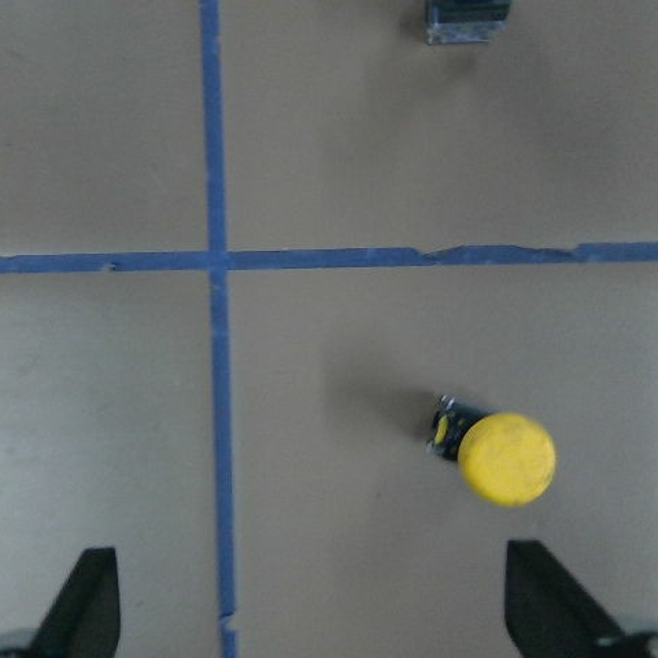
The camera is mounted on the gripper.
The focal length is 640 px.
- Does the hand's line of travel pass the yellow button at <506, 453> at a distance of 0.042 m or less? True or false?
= false
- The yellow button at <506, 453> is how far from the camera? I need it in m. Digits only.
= 0.261
